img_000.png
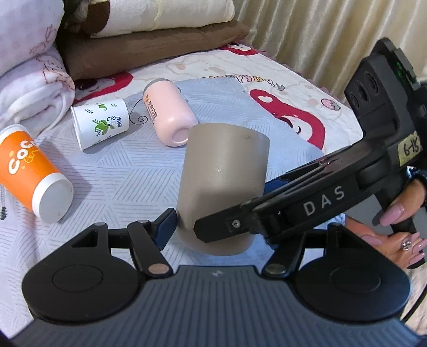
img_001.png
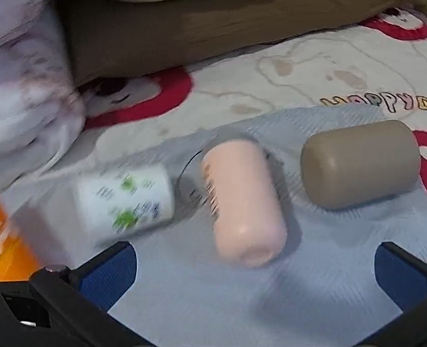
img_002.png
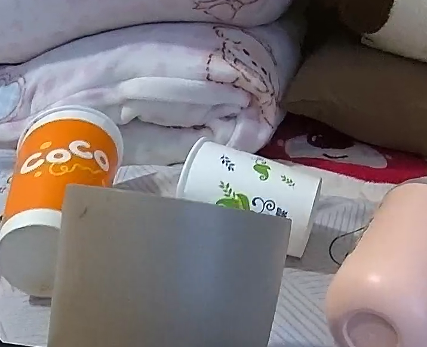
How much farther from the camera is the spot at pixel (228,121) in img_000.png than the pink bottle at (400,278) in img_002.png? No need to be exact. 16 cm
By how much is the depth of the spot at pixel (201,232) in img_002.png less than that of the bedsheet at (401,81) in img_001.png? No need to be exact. 44 cm
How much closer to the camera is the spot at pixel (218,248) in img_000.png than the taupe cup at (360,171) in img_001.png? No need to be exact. 19 cm
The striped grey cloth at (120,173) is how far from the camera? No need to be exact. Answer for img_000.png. approximately 24 cm
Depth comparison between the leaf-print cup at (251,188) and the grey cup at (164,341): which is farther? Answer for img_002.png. the leaf-print cup
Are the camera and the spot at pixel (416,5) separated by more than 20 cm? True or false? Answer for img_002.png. true
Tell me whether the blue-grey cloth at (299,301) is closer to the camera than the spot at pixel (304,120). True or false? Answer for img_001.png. true
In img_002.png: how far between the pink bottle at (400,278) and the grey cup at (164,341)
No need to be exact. approximately 13 cm
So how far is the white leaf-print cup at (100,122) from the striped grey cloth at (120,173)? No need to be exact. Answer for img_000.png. approximately 7 cm
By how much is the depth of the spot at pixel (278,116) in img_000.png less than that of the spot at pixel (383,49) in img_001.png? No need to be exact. 15 cm
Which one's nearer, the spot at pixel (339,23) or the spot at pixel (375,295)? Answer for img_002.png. the spot at pixel (375,295)
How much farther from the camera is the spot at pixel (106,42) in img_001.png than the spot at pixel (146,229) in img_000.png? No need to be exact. 35 cm
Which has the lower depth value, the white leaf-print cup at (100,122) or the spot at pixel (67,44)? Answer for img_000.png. the white leaf-print cup at (100,122)
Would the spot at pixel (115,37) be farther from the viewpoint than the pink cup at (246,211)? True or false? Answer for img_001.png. true
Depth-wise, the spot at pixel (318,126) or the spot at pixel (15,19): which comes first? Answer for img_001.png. the spot at pixel (15,19)
